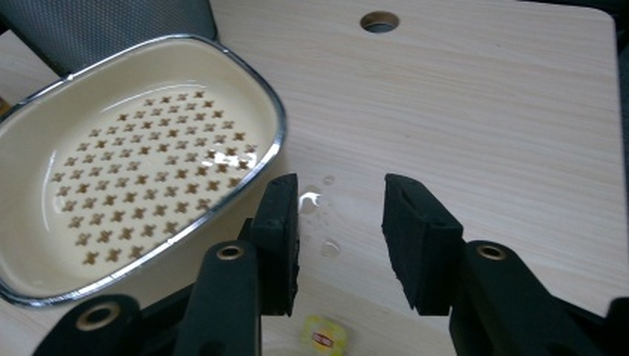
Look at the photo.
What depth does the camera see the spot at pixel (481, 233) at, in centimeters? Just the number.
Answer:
24.1
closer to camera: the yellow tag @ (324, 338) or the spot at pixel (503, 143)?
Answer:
yellow tag @ (324, 338)
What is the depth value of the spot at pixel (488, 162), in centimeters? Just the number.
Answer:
27.5
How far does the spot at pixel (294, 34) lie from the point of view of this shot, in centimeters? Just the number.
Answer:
41.0
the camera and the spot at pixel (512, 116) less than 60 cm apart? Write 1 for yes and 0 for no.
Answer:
1
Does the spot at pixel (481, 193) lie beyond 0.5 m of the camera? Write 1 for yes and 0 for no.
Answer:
0
